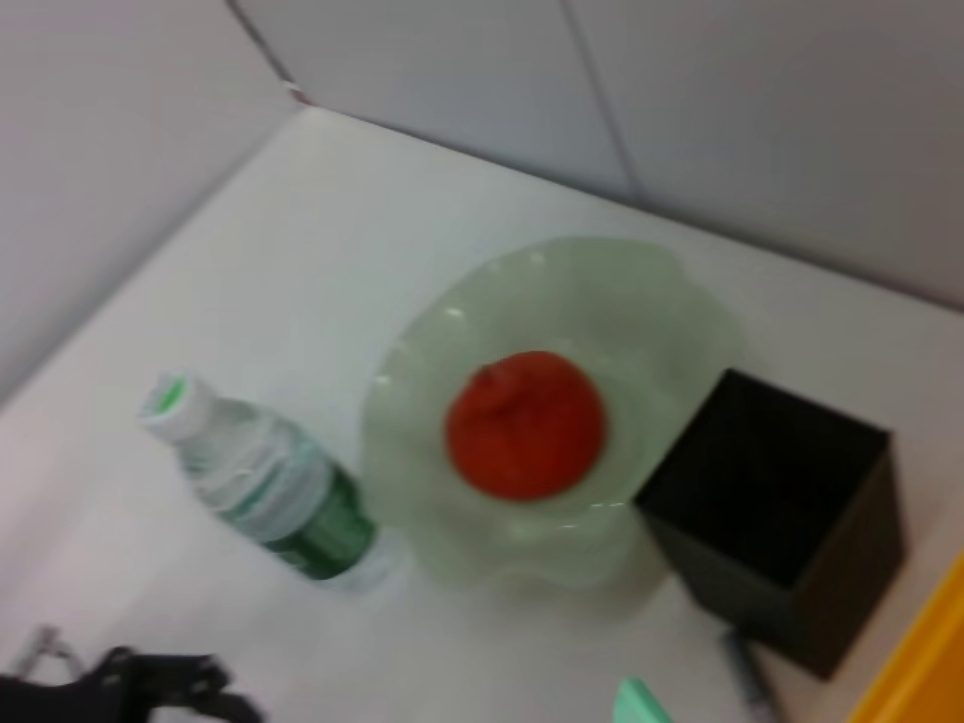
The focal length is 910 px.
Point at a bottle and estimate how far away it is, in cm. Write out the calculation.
Pixel: (264, 482)
Endpoints: (228, 525), (295, 425)
Apparent span = √((295 − 228)² + (525 − 425)²) = 120 px
Physical span ≈ 6.0 cm
Distance from the camera = focal length × physical span / apparent span = 910 × 6.0 / 120 = 45.5 cm
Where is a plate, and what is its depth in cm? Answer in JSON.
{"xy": [663, 323], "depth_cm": 50.5}
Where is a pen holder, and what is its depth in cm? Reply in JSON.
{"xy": [784, 514], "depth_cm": 44.5}
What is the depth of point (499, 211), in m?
0.667
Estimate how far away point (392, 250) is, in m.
0.694
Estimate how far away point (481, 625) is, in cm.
48.4
